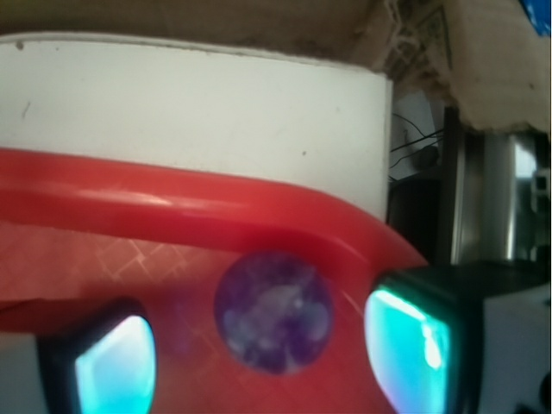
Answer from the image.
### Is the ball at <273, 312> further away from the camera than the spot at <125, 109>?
No

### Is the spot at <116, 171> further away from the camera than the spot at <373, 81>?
No

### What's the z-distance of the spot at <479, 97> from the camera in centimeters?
7.3 centimetres

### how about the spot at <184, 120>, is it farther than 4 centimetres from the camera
Yes

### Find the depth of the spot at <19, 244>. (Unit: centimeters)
7.6 centimetres

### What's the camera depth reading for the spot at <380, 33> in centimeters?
8.5 centimetres

